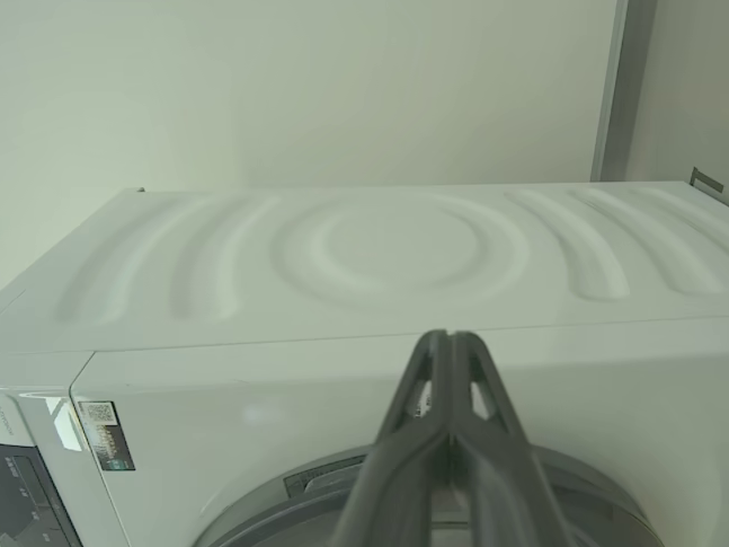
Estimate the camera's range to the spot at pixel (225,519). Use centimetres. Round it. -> 43 cm
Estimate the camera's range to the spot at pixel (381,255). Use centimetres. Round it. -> 55 cm
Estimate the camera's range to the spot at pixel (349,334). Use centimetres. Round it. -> 43 cm
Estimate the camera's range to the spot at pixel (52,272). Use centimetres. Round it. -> 53 cm
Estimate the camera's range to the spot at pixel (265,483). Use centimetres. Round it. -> 41 cm
